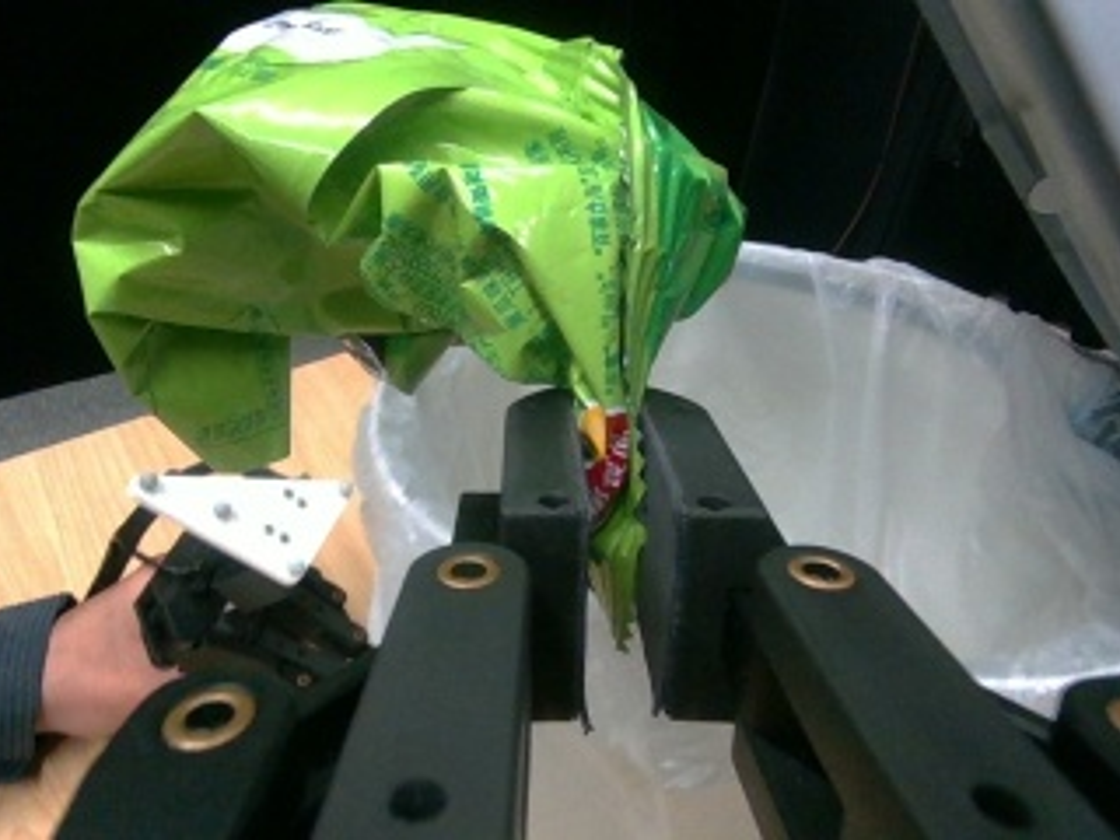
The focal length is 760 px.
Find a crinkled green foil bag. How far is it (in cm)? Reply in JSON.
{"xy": [407, 180], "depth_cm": 9.1}
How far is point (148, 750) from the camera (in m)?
0.054
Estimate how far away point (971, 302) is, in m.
0.259
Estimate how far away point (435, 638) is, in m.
0.062
